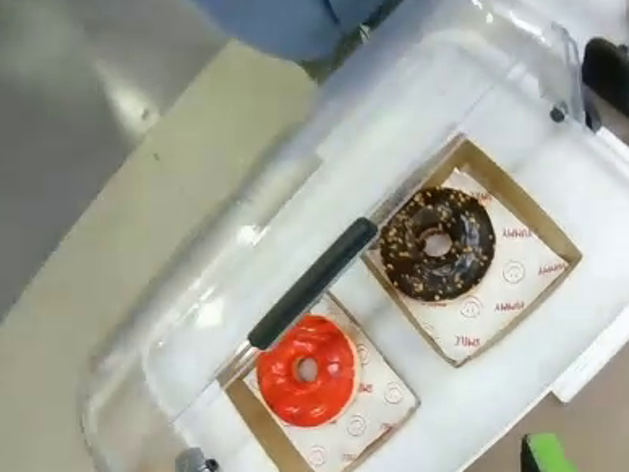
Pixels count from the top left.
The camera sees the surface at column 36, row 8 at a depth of 2366 millimetres.
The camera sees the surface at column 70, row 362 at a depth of 1753 millimetres.
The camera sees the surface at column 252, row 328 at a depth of 320 millimetres.
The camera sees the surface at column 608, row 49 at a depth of 393 millimetres.
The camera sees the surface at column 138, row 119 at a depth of 1884 millimetres.
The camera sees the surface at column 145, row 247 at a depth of 1729 millimetres.
